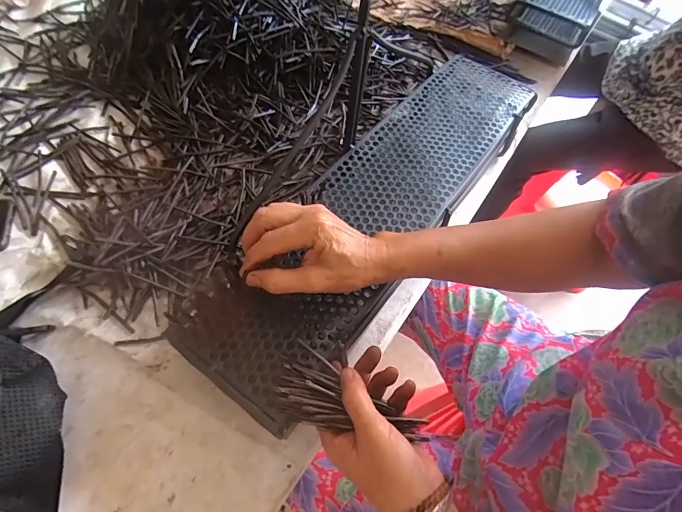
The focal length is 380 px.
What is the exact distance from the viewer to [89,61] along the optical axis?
61.6cm

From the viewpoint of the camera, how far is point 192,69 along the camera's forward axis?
0.580 m

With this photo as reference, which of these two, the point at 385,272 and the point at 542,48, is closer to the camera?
the point at 385,272

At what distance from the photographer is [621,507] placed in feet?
0.740

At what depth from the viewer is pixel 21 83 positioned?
1.924 ft

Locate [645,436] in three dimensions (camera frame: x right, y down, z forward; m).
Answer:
(0.192, 0.113, 0.239)

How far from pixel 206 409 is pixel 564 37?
92.1 cm

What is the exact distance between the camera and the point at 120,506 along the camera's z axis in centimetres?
33.9

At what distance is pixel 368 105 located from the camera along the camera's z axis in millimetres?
648

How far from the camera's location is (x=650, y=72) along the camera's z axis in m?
0.841

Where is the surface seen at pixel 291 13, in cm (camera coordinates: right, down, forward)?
(-8.6, -41.9, 65.6)

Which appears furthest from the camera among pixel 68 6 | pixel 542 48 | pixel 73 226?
pixel 542 48

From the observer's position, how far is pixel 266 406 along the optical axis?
0.321 m

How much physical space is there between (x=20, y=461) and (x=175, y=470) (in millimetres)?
120

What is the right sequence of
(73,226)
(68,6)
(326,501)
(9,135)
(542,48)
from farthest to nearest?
(542,48) > (68,6) > (9,135) > (73,226) > (326,501)

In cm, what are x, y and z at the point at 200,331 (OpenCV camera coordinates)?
(-13.0, 7.0, 35.0)

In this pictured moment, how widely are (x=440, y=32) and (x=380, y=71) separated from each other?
215 millimetres

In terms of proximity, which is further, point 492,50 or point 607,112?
point 607,112

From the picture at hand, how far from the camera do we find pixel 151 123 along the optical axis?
576 mm

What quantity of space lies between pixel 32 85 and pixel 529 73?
2.924ft

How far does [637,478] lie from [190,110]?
637 millimetres

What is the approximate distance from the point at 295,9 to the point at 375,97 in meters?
0.218

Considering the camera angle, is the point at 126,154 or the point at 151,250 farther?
the point at 126,154
